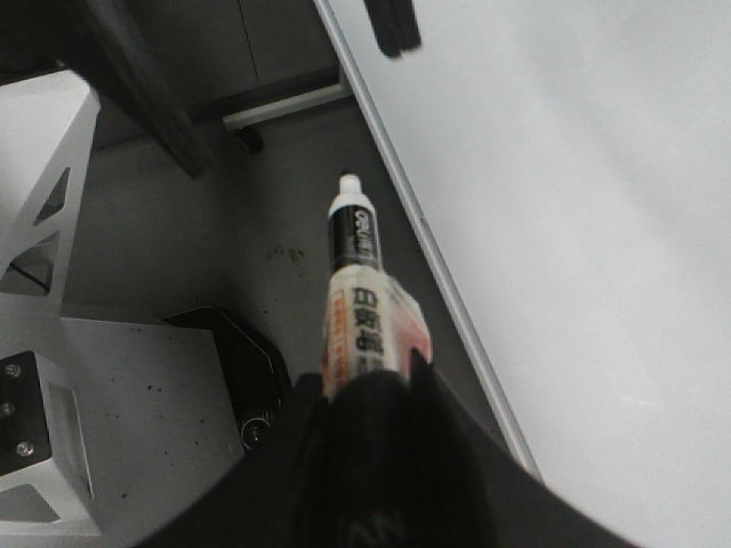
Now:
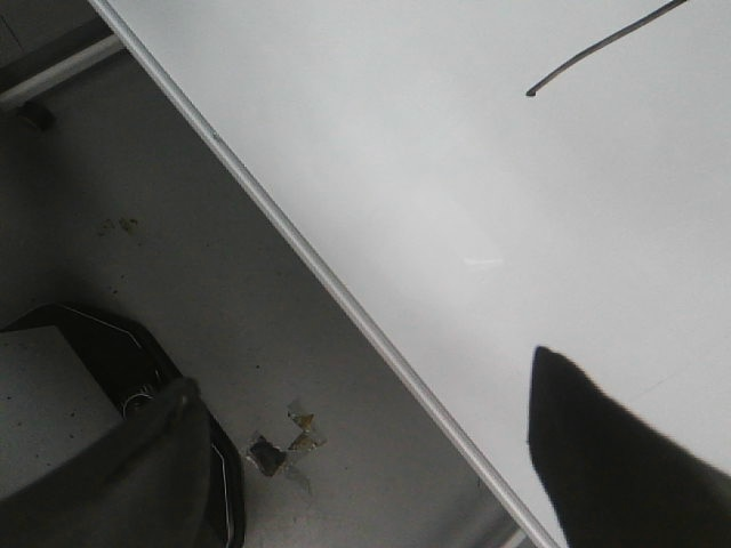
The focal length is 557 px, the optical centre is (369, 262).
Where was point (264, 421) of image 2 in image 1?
hidden
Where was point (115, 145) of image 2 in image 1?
[306, 180]
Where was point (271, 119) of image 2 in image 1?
[485, 218]
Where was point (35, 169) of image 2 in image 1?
[235, 185]
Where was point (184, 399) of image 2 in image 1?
on the gripper
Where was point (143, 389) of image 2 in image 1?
[264, 415]
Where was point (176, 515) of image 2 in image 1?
on the gripper
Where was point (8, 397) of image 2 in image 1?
[158, 390]
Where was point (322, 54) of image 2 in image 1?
[563, 174]
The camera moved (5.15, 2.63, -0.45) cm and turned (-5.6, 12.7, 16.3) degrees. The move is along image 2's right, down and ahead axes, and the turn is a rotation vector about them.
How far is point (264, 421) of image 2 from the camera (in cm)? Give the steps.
In image 1: hidden, so can't triangulate
Estimated depth ~ 97.6 cm
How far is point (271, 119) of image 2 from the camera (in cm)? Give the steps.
In image 1: (485, 218)
Lens distortion: small
Corrected for the turn = (485, 218) rotated by (5.6, -12.7, -16.3) degrees = (338, 151)
Shift in x = 338 - 271 = 67 px
Pixels from centre = 338 - 369 = -31 px
Depth = (focal length * move right - pixels from centre * move ahead) / shift = (557 * 5.15 - (-31) * (-0.45)) / 67 = (2868.55 - 13.95) / 67 = 2854.6 / 67 = 42.6 cm
